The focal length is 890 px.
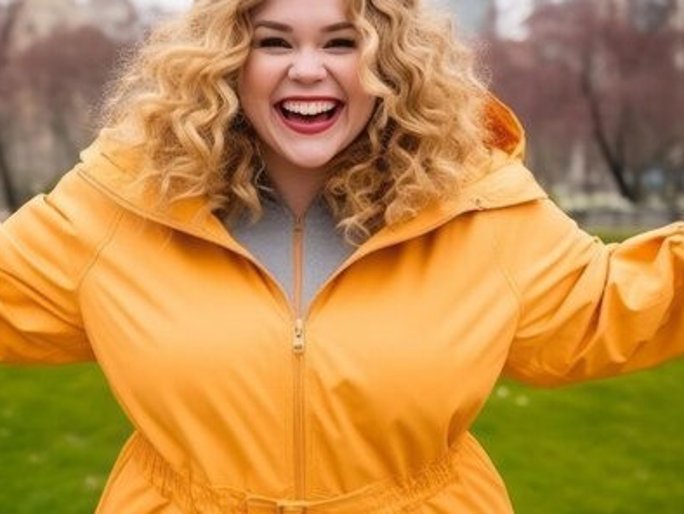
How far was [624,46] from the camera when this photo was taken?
3516 centimetres

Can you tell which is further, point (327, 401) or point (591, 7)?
point (591, 7)

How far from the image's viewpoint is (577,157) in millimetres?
73888

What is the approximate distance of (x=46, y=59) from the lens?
37.1m

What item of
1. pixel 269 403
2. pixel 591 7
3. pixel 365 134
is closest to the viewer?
pixel 269 403

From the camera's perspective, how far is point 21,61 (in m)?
36.9

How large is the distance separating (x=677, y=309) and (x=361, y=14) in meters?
1.00

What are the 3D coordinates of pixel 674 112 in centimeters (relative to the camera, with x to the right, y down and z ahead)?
(1278, -558, 3510)

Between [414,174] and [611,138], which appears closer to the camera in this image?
[414,174]

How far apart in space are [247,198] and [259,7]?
454 millimetres

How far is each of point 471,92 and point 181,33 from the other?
751 millimetres

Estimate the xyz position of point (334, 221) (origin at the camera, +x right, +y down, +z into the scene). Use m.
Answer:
(-0.02, -0.09, 2.18)

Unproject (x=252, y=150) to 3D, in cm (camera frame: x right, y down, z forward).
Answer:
(-22, -27, 221)

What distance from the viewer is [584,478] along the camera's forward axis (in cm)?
638

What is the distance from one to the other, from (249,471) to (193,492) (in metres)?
0.15

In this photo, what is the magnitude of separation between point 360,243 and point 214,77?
52 centimetres

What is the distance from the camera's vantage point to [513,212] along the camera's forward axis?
2.12m

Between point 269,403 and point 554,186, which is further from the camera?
point 554,186

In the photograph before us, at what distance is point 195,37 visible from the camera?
7.18 feet

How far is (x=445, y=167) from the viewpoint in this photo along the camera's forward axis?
2.11m

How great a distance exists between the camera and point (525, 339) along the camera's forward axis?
210 centimetres

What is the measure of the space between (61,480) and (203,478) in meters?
4.98

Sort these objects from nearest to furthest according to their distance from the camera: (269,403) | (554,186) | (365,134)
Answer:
(269,403) < (365,134) < (554,186)
